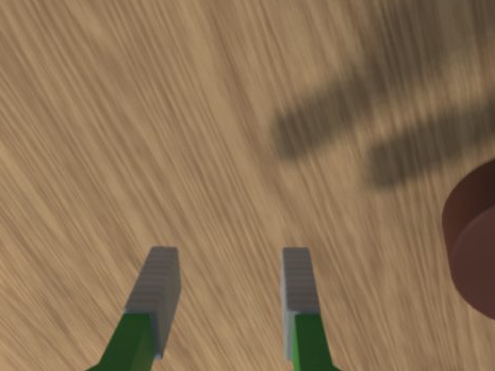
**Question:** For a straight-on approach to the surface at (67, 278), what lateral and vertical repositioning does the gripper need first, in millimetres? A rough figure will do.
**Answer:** Before approaching the surface at (67, 278), the arm must first move 106 mm to the left and 71 mm down.

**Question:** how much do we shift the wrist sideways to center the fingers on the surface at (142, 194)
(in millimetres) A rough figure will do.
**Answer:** Centering the tool tip on the surface at (142, 194) calls for a sideways translation of 46 mm to the left.

